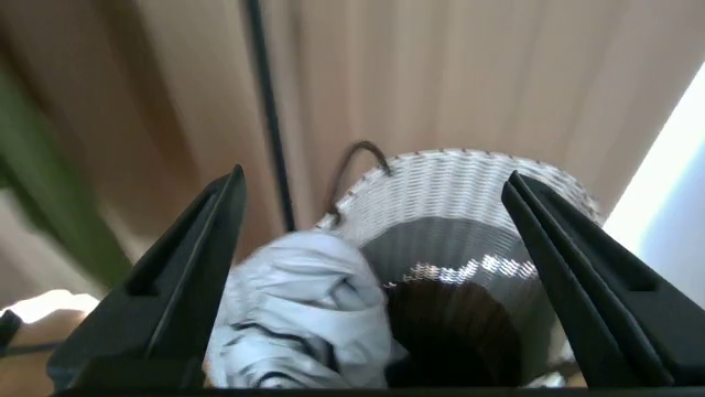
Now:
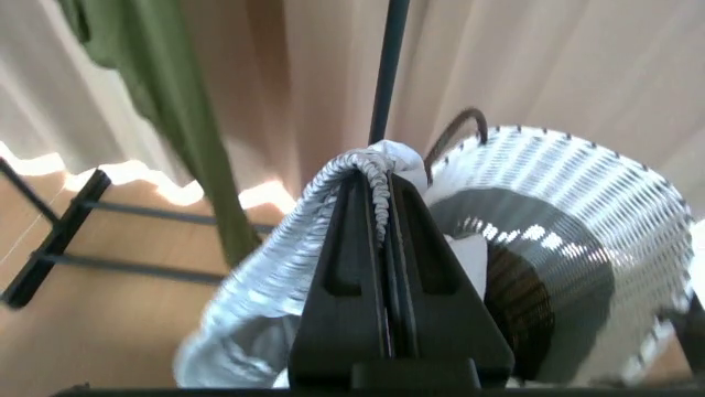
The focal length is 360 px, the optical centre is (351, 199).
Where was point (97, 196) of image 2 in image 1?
[5, 341]
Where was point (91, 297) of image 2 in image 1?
out of view
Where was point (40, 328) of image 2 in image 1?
out of view
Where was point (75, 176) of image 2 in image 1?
out of view
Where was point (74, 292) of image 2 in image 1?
out of view
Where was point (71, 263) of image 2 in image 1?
out of view
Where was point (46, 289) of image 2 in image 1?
out of view
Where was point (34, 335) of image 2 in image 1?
out of view
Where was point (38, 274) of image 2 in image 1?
out of view
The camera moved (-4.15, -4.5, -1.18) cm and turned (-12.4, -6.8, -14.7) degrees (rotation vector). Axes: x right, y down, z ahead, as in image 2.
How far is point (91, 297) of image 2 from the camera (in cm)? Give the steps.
Match in image 1: out of view, so can't triangulate
Depth by eye ≈ 72.6 cm
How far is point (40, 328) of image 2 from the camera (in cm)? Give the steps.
Match in image 1: out of view, so can't triangulate
Depth by eye ≈ 68.5 cm
